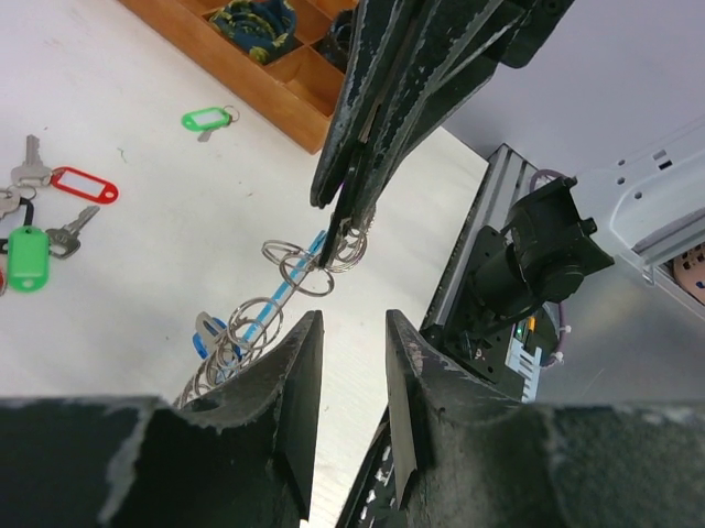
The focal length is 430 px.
Question: how much distance between gripper fingers and the red-tagged key at x=72, y=180
In cm, please. Leave out the unit.
Answer: 30.3

Question: Is the small key at x=33, y=173 on the left or right of the gripper as seen in the photo?
Answer: left

Question: How far is the small key at x=33, y=173 from where the picture was taken, in cm? Leave out the unit.
Answer: 32.3

